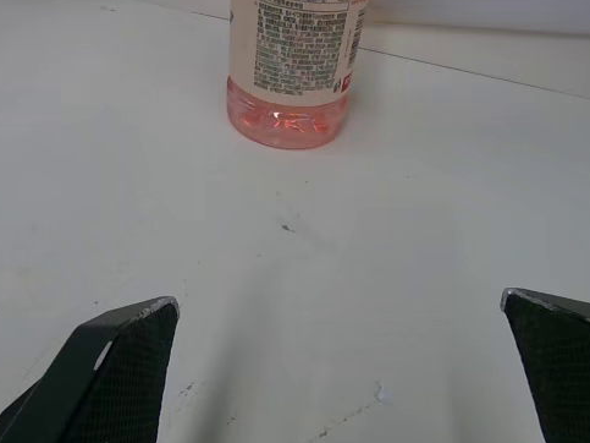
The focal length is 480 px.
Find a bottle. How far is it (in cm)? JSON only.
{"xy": [293, 33], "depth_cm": 19.1}
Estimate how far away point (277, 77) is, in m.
0.202
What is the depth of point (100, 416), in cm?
6.6
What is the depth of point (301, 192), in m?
0.217
